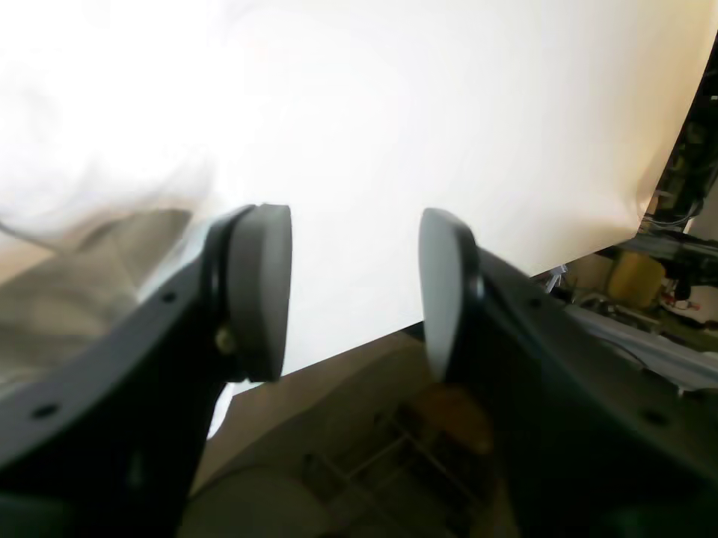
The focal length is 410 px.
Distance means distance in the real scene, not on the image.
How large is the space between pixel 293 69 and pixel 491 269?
0.459 ft

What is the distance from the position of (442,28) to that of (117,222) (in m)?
0.213

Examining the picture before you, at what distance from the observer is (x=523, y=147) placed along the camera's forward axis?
397mm

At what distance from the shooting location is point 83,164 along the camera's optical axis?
132 millimetres

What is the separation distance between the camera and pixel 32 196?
0.407ft

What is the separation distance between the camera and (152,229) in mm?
156

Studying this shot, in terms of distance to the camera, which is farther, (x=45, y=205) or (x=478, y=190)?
(x=478, y=190)

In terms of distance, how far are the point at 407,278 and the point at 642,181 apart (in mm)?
662

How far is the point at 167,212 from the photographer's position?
0.520 feet

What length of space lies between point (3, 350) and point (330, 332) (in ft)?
0.550

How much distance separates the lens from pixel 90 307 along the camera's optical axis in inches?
5.82

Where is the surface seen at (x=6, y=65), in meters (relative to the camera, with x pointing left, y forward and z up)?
(0.097, 0.110, 0.056)

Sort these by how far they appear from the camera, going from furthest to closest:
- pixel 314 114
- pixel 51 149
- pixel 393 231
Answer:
pixel 393 231, pixel 314 114, pixel 51 149

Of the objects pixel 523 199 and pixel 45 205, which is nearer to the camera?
pixel 45 205

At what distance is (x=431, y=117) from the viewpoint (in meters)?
0.269

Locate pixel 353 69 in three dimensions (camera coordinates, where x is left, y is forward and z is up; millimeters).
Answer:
(3, 206, 101)

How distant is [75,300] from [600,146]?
2.049 feet

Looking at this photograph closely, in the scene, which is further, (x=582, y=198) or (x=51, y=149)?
(x=582, y=198)

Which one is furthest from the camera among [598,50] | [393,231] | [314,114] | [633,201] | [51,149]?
[633,201]

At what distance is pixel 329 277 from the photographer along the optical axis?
0.246 meters

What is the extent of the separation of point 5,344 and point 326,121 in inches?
6.21

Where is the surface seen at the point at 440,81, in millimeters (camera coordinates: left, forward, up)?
(-52, 264, 121)

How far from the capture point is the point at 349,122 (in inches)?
8.53
